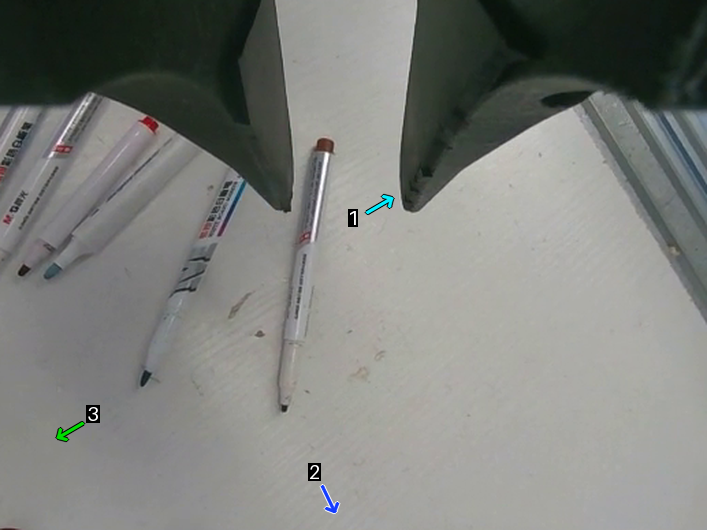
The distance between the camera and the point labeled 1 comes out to 27.8 cm.
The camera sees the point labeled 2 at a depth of 24.8 cm.
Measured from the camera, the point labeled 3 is 21.6 cm away.
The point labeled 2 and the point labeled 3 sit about 12.6 cm from each other.
